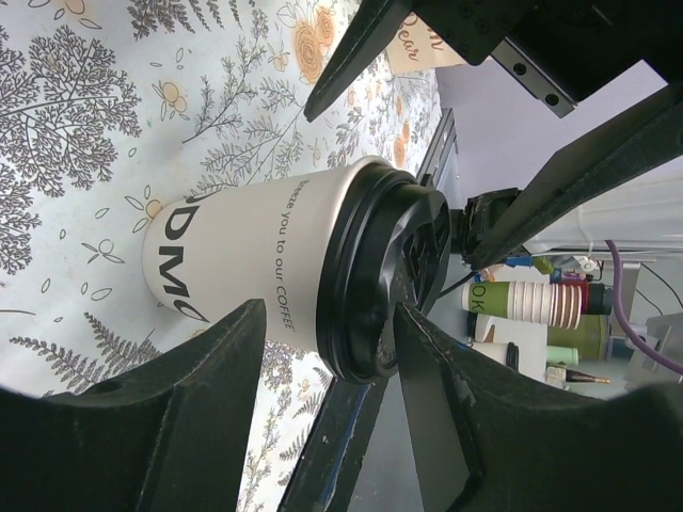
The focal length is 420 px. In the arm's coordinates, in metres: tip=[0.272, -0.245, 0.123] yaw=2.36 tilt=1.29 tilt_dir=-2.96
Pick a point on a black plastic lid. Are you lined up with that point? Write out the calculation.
Black plastic lid: at (387, 250)
Where the gripper would land if lowered straight down: (329, 310)
Offset right in the image ≈ -0.001 m
Offset up in the image ≈ 0.021 m
Image right, in the arm's axes = (cos(yaw), sin(yaw)) = (cos(2.36), sin(2.36)) = (-0.710, 0.704)
Image up, in the arm's axes = (-sin(yaw), cos(yaw)) = (-0.704, -0.710)
Move = offset right × image right + offset up × image up = -0.001 × (-0.710, 0.704) + 0.021 × (-0.704, -0.710) = (-0.014, -0.016) m
New position = tip + move = (0.272, -0.245) + (-0.014, -0.016) = (0.258, -0.261) m
Length of the move = √((-0.014)² + (-0.016)²) = 0.021 m
Lined up (within 0.02 m)? 0.021 ≥ 0.02, so no
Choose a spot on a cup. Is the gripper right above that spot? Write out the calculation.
Cup: at (333, 245)
Where the gripper would land if lowered straight down: (329, 310)
Offset right in the image ≈ -0.011 m
Offset up in the image ≈ 0.022 m
Image right, in the arm's axes = (cos(yaw), sin(yaw)) = (cos(2.36), sin(2.36)) = (-0.710, 0.704)
Image up, in the arm's axes = (-sin(yaw), cos(yaw)) = (-0.704, -0.710)
Move = offset right × image right + offset up × image up = -0.011 × (-0.710, 0.704) + 0.022 × (-0.704, -0.710) = (-0.008, -0.023) m
New position = tip + move = (0.272, -0.245) + (-0.008, -0.023) = (0.264, -0.268) m
Length of the move = √((-0.008)² + (-0.023)²) = 0.024 m
Lined up (within 0.02 m)? 0.024 ≥ 0.02, so no
